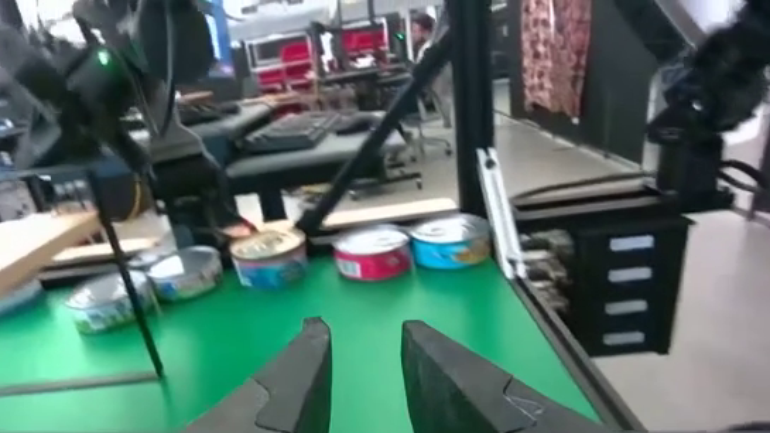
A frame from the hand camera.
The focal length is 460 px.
(1) Left or right of the claw is the silver tin @ (185, 275)?
Solution: left
(2) Does the red-labelled tin @ (373, 259) lie on the left-hand or right-hand side of the gripper?
Solution: right
(3) how much further does the gripper need to advance to be level with the red-labelled tin @ (373, 259)
(in cm)
Solution: 35.2 cm
(4) How far ahead of the fingertips, in the direction they point, is the silver tin @ (185, 275)? (in cm)
Solution: 37.3 cm
